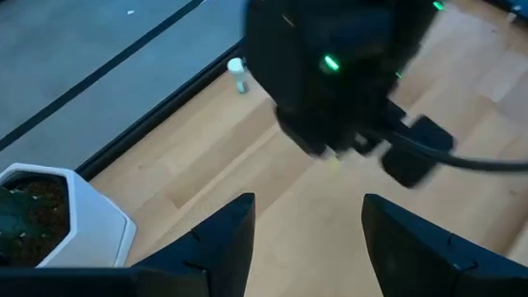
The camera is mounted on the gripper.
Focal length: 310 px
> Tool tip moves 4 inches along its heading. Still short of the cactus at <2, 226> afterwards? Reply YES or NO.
YES
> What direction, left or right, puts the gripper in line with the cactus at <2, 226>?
left
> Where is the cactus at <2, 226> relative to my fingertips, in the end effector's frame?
10.8 inches left; 4.1 inches down; 6.1 inches forward
